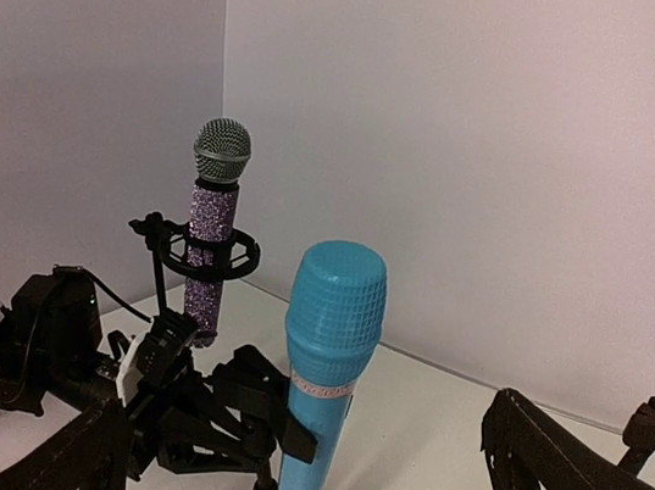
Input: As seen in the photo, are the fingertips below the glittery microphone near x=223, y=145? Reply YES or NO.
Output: YES
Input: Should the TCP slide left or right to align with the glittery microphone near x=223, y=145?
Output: left
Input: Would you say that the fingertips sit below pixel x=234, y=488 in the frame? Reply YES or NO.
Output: NO
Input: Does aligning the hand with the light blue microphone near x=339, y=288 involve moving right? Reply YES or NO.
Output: YES
